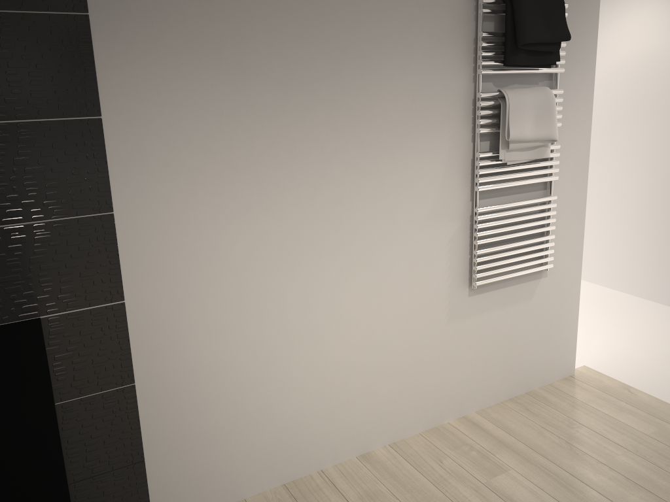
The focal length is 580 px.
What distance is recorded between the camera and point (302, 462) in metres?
2.25

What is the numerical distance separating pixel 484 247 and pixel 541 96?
2.19 ft

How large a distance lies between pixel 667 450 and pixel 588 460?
34 centimetres

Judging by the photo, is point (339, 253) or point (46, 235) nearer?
point (46, 235)

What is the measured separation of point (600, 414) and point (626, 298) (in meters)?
1.68

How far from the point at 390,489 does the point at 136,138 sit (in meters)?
1.54

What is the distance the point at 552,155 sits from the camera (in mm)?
2536

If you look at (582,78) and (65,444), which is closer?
(65,444)

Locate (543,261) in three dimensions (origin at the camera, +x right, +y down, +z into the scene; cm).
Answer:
(95, 14, 264)

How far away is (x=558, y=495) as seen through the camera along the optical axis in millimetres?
2109

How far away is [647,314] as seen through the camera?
3.73 m

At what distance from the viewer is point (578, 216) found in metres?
2.77

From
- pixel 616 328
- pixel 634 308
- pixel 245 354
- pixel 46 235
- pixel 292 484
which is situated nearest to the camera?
pixel 46 235

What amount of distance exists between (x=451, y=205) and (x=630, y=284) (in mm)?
2396

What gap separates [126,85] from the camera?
66.2 inches

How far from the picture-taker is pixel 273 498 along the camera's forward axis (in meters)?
2.14

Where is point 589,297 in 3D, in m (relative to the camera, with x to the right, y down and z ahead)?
(1.79, 0.46, 4.08)

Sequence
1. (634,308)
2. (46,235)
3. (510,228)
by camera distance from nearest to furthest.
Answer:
(46,235) → (510,228) → (634,308)

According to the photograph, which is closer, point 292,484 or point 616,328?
point 292,484

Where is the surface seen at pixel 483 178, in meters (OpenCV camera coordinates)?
(0.60, -0.22, 2.37)

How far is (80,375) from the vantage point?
1.77 meters

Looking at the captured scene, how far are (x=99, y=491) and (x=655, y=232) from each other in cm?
361

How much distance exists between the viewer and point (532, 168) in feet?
8.38
